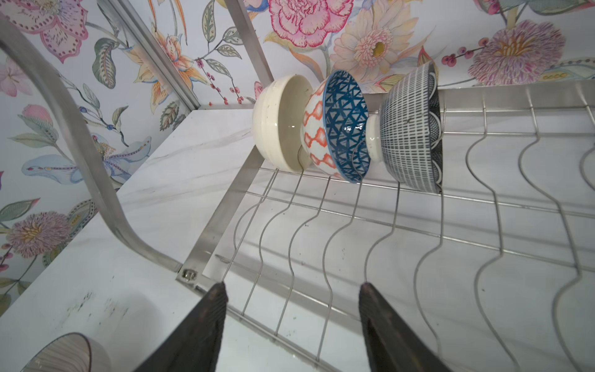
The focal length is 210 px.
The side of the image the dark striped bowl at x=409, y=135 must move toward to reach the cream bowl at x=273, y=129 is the left.
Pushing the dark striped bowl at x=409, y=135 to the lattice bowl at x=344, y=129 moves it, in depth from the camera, farther
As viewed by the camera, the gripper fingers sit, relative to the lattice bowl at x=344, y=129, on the left.
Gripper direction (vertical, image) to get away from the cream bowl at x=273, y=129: down.
